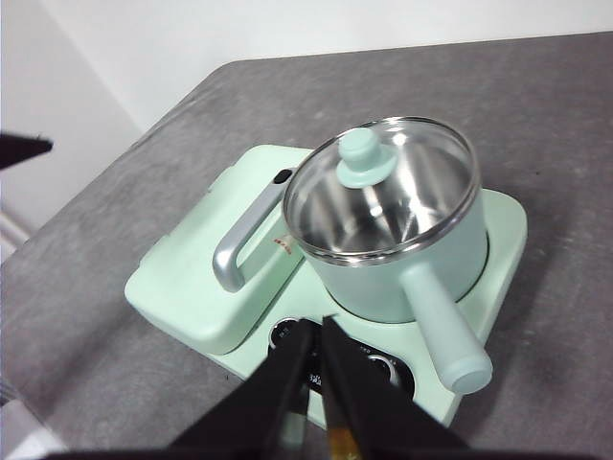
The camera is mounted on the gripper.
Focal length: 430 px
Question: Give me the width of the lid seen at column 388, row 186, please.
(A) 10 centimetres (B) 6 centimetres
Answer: (A) 10 centimetres

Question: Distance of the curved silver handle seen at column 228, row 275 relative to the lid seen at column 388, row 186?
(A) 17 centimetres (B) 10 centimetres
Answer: (A) 17 centimetres

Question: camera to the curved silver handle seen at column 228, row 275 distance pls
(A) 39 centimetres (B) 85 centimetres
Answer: (A) 39 centimetres

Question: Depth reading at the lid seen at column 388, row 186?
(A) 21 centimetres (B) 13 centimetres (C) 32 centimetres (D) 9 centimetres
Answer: (C) 32 centimetres

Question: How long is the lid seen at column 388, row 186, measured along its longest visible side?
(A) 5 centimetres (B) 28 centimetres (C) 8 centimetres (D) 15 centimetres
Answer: (D) 15 centimetres

